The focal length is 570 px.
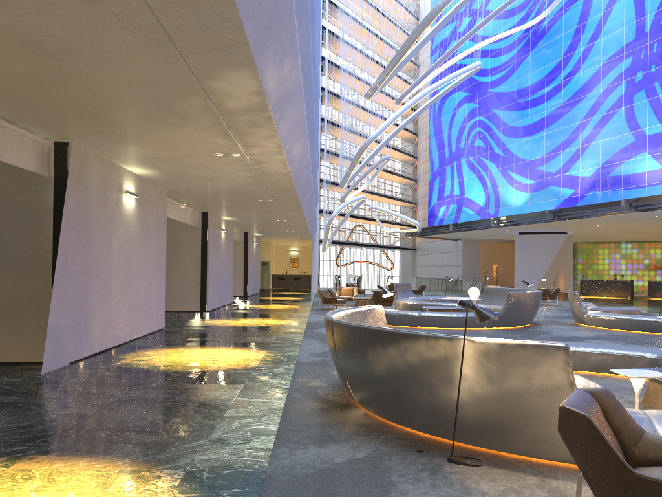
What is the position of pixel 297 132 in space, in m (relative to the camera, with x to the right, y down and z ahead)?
(-0.59, -2.33, 9.89)

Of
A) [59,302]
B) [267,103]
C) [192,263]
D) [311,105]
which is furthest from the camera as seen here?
[192,263]

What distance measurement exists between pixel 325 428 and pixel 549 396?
2.11 m

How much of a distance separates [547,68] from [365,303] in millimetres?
19372

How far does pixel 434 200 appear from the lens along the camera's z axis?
44.7 metres

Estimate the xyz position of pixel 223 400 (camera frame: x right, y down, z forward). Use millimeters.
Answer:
(-1234, 1521, 6569)

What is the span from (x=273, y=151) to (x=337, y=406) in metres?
4.76

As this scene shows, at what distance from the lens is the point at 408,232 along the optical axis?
4550 cm

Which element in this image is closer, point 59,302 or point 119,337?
point 59,302

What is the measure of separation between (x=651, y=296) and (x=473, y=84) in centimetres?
1807

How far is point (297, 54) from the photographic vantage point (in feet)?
22.9

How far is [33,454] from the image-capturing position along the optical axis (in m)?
4.62

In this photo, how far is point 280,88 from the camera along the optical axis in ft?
23.0

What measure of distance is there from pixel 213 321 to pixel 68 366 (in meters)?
7.65

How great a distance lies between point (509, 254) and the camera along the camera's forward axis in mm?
54638

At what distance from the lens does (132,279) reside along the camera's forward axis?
1173 cm

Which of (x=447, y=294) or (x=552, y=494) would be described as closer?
(x=552, y=494)

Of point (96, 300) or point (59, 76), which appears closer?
point (59, 76)

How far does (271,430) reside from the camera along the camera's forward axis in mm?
5397

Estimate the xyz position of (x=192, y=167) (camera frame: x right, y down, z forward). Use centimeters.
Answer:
(-269, -195, 1115)

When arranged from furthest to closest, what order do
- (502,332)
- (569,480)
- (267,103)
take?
1. (502,332)
2. (267,103)
3. (569,480)

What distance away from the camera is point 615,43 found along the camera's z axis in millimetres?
27689

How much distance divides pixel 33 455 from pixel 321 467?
91.6 inches
